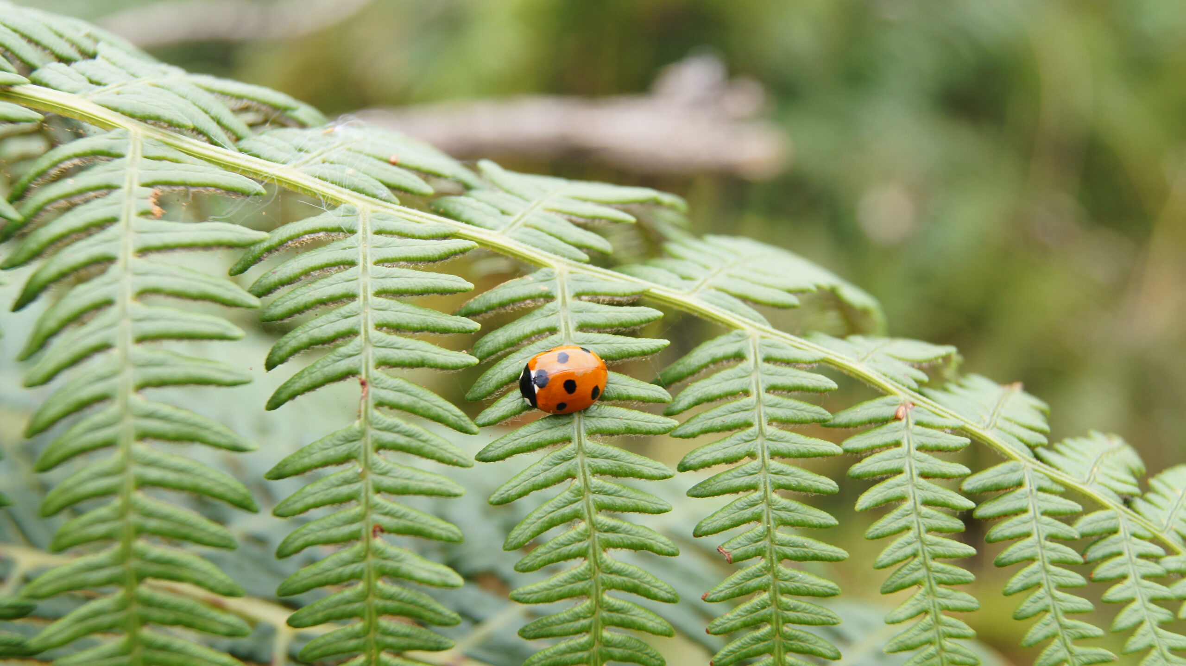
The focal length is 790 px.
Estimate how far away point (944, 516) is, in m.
0.066
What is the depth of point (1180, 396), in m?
0.187
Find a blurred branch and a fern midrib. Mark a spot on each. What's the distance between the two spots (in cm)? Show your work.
Blurred branch: pixel (613, 126), depth ≈ 17.8 cm
Fern midrib: pixel (548, 259), depth ≈ 7.2 cm
Offset in the image plane ≈ 4.1 cm
Depth offset = 17.8 - 7.2 = 10.6 cm
Straight-line distance = √(offset in the image plane² + depth offset²) = √(4.1² + 10.6²) = 11.4 cm
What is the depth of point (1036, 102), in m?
0.207
